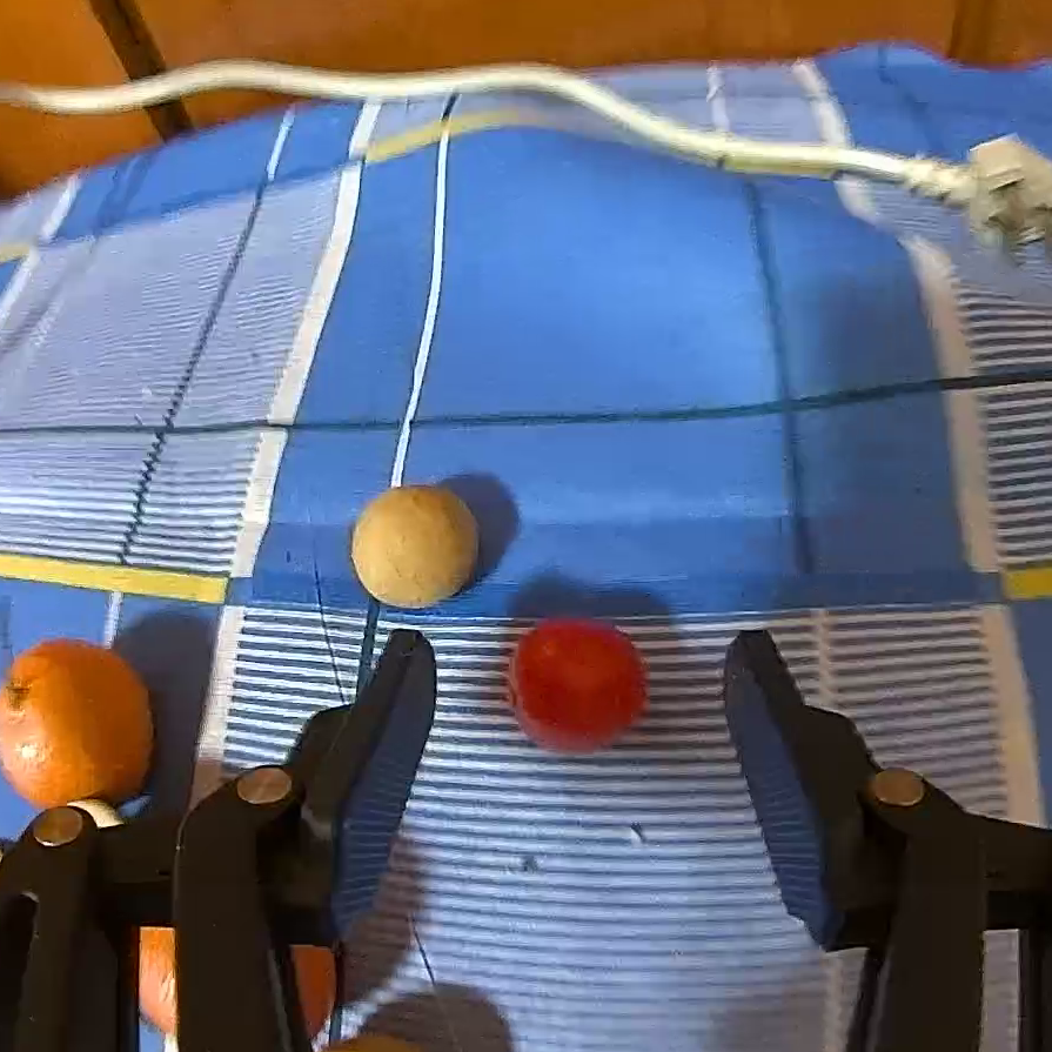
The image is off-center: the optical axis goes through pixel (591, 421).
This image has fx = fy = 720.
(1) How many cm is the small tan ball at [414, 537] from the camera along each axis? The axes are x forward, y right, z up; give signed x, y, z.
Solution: (13.6, -3.2, -1.6)
